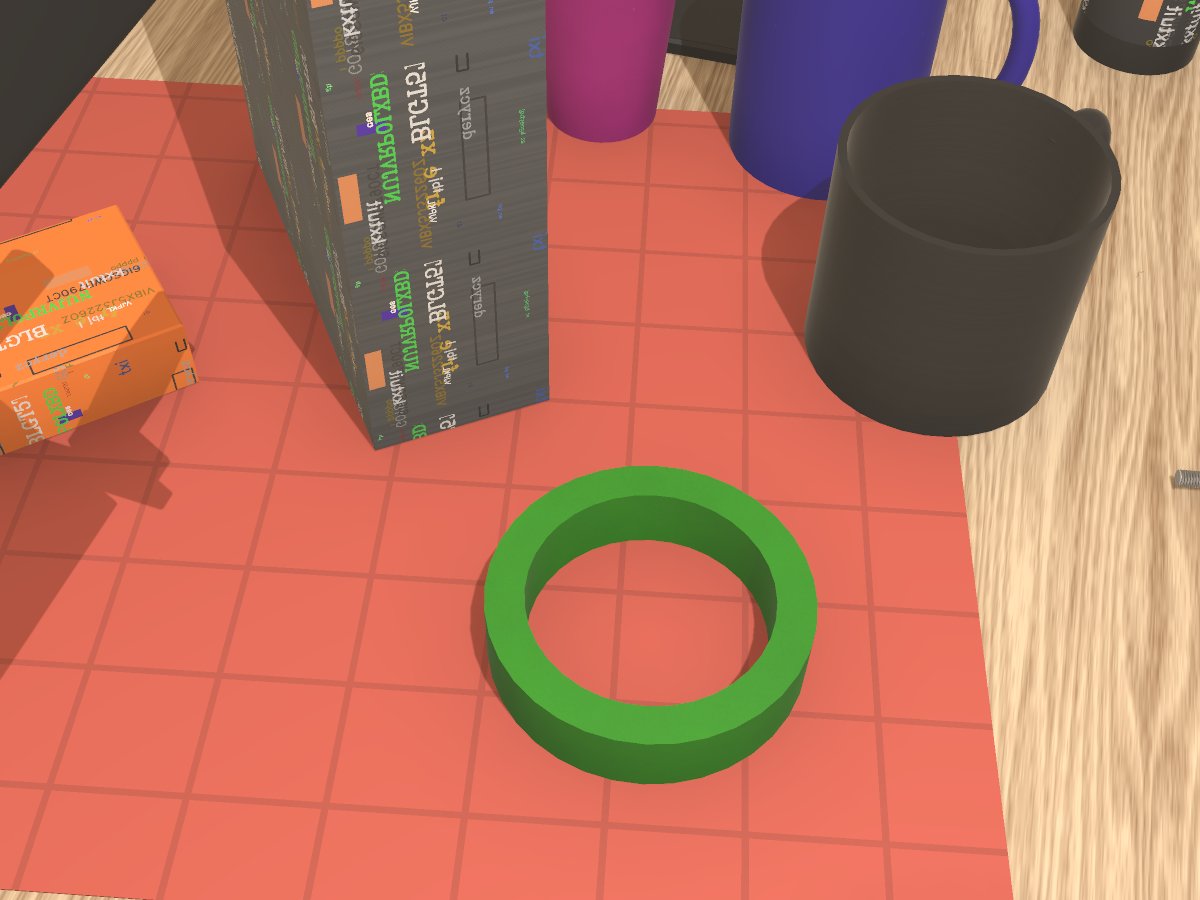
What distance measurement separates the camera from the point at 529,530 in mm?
453

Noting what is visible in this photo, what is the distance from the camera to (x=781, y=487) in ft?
1.629

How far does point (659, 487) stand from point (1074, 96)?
30.8 cm

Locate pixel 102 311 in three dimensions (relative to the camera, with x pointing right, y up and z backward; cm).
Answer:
(-17.1, 4.8, -50.2)

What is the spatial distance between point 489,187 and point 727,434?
131mm

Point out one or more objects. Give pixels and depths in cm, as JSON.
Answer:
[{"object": "mug", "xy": [942, 301], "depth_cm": 46.4}]

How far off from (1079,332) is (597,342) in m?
0.181

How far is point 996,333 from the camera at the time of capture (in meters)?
0.473

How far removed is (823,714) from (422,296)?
178mm

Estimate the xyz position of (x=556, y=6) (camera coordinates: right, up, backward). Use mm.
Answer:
(-17, 171, -563)

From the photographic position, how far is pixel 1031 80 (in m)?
0.647

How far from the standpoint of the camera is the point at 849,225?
1.555 ft

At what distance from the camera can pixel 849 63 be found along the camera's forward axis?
0.541m

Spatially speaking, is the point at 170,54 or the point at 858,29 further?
the point at 170,54

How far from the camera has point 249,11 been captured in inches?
18.99

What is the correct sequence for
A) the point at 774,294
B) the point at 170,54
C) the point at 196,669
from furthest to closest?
the point at 170,54, the point at 774,294, the point at 196,669

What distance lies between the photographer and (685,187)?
0.595 m

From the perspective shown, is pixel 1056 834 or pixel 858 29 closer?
pixel 1056 834
